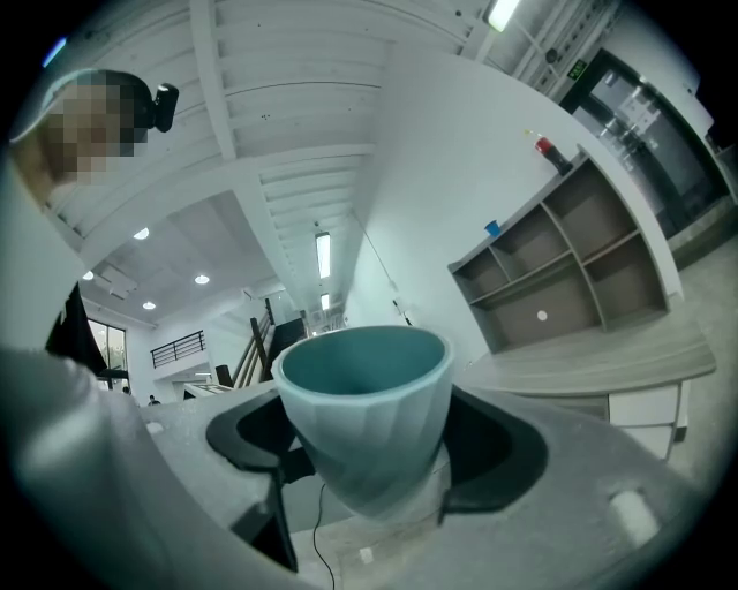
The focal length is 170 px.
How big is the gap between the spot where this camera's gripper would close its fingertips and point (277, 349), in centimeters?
523.8

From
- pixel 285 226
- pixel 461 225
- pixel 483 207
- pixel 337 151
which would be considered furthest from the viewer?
pixel 285 226

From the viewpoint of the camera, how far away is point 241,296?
13.073 ft

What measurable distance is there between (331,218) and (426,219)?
5.331 feet

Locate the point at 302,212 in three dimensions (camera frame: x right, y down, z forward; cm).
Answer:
(-88.9, -108.2, 208.6)

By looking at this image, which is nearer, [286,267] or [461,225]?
[461,225]

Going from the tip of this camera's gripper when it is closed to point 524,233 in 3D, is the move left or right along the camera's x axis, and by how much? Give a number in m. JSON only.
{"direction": "right", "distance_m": 0.736}

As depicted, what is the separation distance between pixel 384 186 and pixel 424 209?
0.605 m

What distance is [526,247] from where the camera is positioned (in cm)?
65.4

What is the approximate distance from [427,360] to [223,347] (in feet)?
13.269

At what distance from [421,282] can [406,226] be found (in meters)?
0.533

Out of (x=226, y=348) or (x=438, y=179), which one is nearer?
(x=438, y=179)

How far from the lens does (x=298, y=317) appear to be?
17.494ft

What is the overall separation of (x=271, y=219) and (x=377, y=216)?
124.6cm

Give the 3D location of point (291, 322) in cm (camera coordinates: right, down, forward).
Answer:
(-263.3, 91.6, 546.9)

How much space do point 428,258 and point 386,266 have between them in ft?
2.492

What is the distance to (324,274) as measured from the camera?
3083 millimetres

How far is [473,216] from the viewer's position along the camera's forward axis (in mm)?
878

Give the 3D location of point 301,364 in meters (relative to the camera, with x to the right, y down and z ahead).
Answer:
(-0.034, 0.034, 0.079)

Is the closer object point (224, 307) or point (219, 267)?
point (219, 267)

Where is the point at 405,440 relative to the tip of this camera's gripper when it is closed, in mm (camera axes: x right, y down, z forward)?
(19, -3, -58)

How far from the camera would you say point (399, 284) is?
194.6 cm

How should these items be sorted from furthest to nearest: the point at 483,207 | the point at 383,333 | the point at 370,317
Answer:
the point at 370,317 → the point at 483,207 → the point at 383,333

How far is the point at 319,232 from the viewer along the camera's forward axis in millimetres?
2558

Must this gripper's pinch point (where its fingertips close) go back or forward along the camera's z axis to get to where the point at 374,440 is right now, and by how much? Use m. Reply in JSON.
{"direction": "back", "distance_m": 0.061}

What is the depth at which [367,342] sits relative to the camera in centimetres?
9.6

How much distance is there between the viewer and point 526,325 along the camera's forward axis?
750 millimetres
